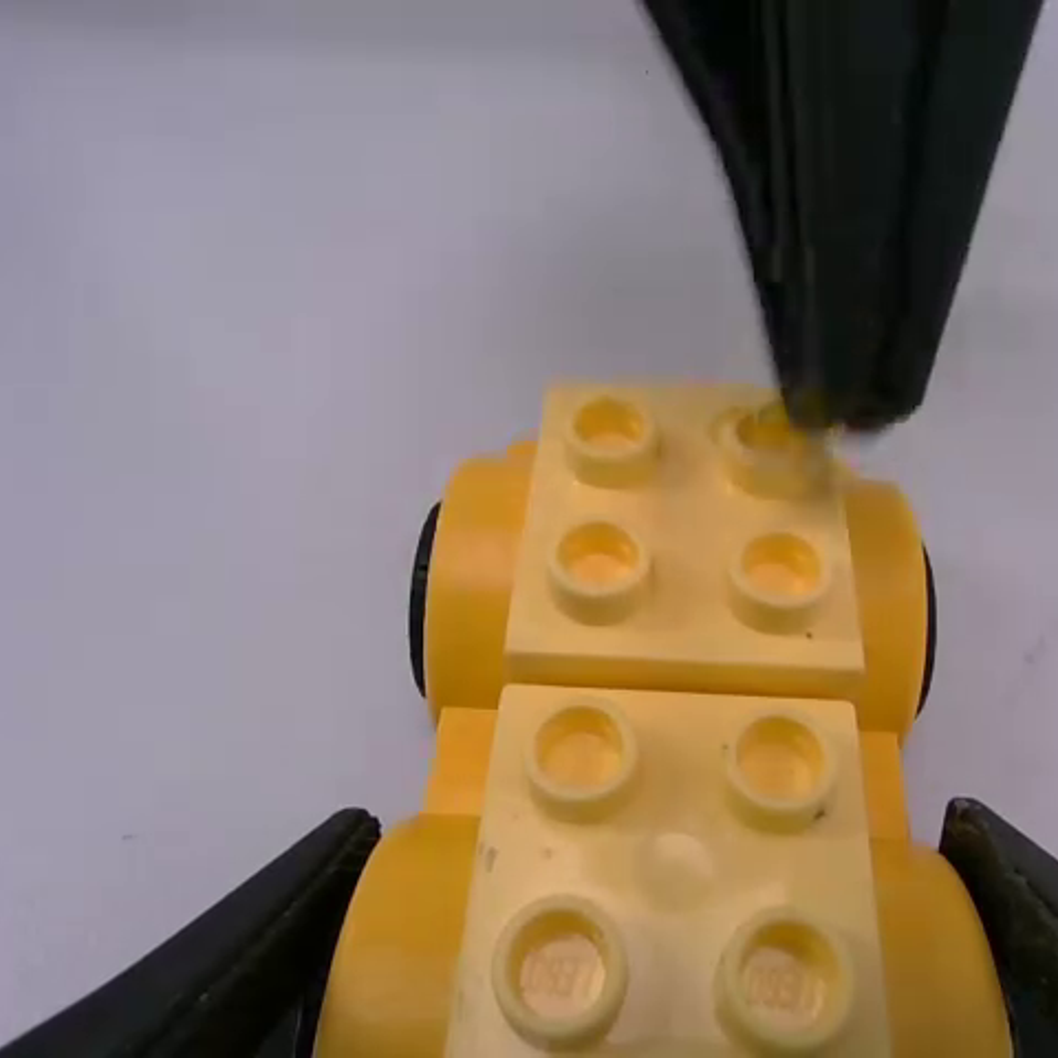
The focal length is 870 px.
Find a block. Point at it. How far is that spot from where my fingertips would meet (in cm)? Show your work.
Where the fingertips would meet: at (657, 856), depth ~ 9.5 cm
Block: at (671, 902), depth ~ 6.5 cm
Ahead = object depth - fingertip depth = 6.5 - 9.5 = -3.0 cm
Right of the fingertips ~ 0.1 cm
Down from the fingertips ~ -0.7 cm
Straight-line distance = sqrt(ahead**2 + right**2 + down**2) = sqrt((-3.0)**2 + 0.1**2 + (-0.7)**2) = 3.1 cm
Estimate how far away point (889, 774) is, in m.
0.09
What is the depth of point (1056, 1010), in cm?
6.7
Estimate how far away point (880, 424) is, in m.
0.07
